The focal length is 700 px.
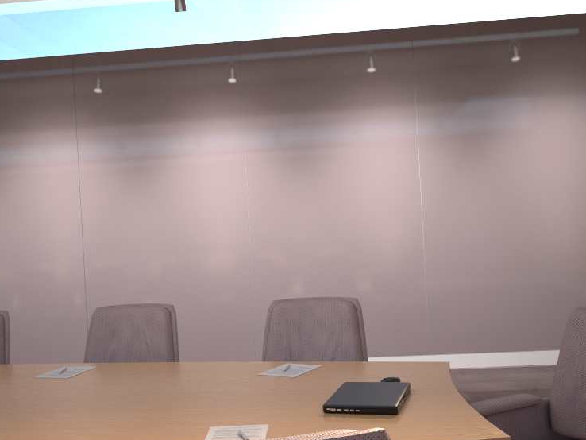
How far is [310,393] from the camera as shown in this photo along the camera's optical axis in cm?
239

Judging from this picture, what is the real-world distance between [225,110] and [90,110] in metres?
1.27

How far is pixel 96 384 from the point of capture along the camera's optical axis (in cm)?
271

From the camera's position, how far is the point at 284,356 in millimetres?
3506

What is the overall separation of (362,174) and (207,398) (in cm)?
415

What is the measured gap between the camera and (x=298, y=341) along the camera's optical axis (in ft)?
11.6

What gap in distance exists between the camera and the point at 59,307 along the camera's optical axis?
6.49 m

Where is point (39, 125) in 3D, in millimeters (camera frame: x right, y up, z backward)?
(-2367, 877, -6520)

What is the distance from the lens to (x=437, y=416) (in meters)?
2.03

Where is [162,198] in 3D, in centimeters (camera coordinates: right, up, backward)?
(-120, 19, -644)

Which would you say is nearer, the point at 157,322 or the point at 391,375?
the point at 391,375

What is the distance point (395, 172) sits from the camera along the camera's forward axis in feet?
20.7

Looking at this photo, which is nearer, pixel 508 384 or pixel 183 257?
pixel 508 384

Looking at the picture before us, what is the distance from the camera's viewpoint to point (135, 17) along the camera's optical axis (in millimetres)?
6804

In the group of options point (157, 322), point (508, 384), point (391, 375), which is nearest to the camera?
point (391, 375)

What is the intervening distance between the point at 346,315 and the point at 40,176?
411 cm

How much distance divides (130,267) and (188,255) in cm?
56

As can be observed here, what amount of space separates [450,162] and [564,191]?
3.30 ft

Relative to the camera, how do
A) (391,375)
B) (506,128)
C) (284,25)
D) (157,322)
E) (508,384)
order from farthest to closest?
(284,25), (506,128), (508,384), (157,322), (391,375)

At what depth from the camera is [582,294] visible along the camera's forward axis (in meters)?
6.19

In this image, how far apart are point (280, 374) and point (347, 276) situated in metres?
3.64

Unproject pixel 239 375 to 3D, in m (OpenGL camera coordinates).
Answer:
(-0.21, -0.61, -2.76)
